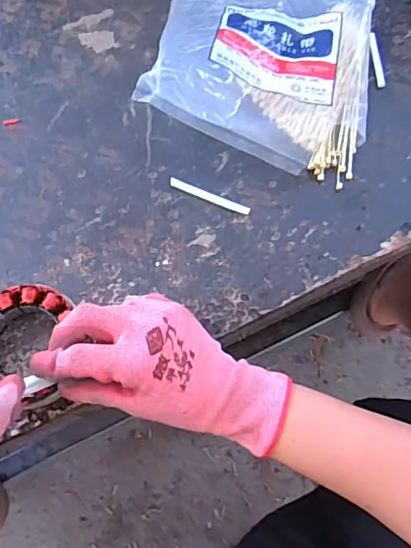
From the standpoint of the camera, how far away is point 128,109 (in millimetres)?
453

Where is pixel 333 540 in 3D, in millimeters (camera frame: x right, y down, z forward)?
(110, 235, 460)

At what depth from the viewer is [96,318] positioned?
302mm

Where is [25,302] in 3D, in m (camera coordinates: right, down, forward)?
(-0.135, 0.020, 0.351)

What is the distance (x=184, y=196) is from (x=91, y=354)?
0.587 feet

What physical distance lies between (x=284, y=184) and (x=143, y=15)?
0.24 meters

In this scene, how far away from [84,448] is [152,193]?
61.2 cm

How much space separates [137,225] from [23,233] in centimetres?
9.8

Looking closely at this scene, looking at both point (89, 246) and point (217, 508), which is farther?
point (217, 508)

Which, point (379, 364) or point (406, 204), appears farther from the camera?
point (379, 364)

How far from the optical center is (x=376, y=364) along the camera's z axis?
932mm

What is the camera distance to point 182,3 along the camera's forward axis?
0.49 m

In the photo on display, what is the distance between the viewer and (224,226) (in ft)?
1.35

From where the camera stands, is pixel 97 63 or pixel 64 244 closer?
pixel 64 244

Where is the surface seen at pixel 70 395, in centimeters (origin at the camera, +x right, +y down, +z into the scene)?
(-9.4, 8.1, 32.9)

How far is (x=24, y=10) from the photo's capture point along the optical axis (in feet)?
1.61

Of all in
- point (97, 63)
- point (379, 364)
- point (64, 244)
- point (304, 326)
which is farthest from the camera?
point (379, 364)

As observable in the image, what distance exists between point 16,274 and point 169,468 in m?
0.60

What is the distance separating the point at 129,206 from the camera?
1.361 ft

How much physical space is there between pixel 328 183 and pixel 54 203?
0.793 feet

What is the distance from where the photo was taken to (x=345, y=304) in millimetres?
809

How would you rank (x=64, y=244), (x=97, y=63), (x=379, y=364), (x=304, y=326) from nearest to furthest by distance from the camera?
(x=64, y=244), (x=97, y=63), (x=304, y=326), (x=379, y=364)

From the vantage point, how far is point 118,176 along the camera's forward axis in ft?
1.40
